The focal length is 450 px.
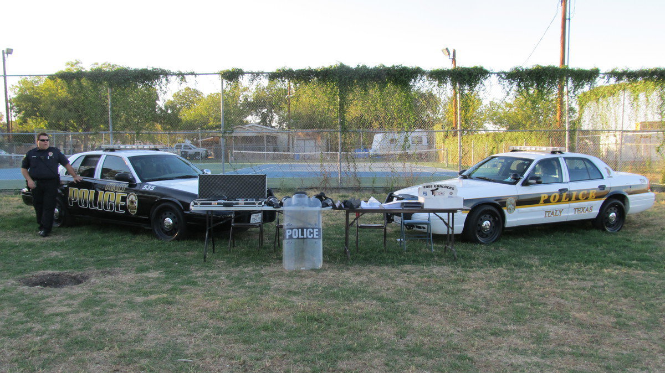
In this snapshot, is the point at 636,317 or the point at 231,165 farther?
the point at 231,165

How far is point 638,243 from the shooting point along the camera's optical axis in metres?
7.44

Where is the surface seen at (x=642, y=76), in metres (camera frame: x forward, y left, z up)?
(13.95, -9.63, 3.42)

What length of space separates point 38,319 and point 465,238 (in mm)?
5846

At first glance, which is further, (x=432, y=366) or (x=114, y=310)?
(x=114, y=310)

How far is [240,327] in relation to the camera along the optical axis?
401cm

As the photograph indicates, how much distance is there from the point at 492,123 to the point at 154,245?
10227mm

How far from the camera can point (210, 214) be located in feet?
21.3

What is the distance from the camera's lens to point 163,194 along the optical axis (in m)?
7.27

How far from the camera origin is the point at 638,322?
166 inches

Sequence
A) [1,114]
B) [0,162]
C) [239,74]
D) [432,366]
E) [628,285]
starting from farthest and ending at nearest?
1. [1,114]
2. [0,162]
3. [239,74]
4. [628,285]
5. [432,366]

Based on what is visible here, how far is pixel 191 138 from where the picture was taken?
13320 mm

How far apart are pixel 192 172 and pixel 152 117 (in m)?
5.64

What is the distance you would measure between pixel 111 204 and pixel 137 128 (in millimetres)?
5935

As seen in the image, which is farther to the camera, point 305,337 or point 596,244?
point 596,244

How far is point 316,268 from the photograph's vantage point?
19.3ft

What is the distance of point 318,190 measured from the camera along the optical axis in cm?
1312

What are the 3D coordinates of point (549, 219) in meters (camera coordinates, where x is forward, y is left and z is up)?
(7.66, -3.71, -0.57)

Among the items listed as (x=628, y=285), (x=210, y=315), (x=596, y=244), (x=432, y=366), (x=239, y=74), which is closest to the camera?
(x=432, y=366)

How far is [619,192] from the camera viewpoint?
8297mm

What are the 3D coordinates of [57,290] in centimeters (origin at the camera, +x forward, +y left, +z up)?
(509, 312, -118)

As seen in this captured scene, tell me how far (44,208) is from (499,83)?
11772mm

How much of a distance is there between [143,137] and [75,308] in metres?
9.31
